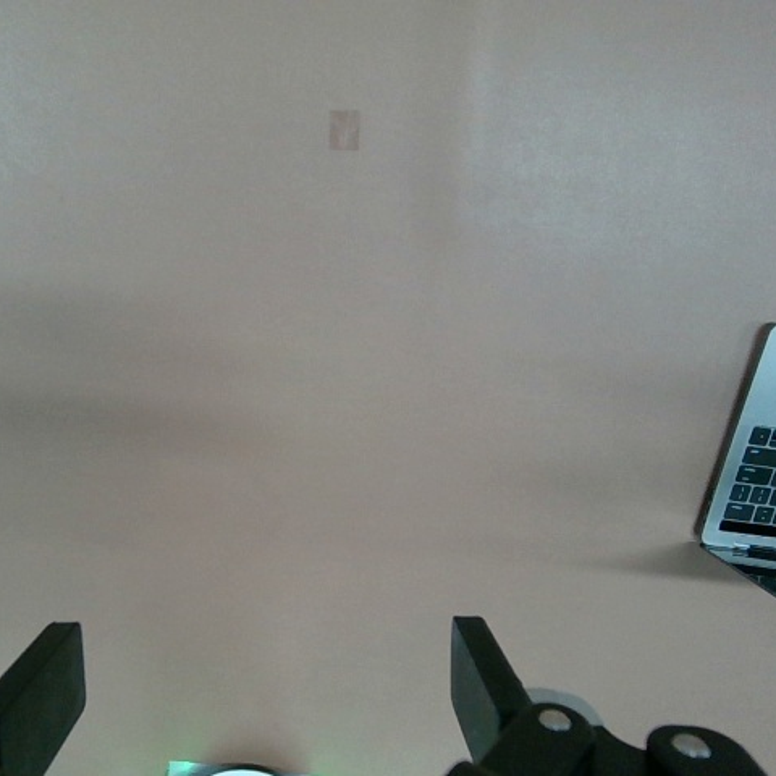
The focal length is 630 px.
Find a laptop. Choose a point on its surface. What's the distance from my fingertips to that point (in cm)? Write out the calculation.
Where the fingertips would meet: at (271, 631), depth ≈ 16.4 cm
Laptop: at (760, 524), depth ≈ 57.3 cm
Forward = object depth - fingertip depth = 57.3 - 16.4 = 40.9 cm
Right of the fingertips ≈ 42.6 cm
Down from the fingertips ≈ 5.7 cm
Straight-line distance = √(forward² + right² + down²) = √(40.9² + 42.6² + 5.7²) = 59.3 cm
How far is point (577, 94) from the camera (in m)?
0.480
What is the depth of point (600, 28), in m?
0.467
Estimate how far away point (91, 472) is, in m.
0.567
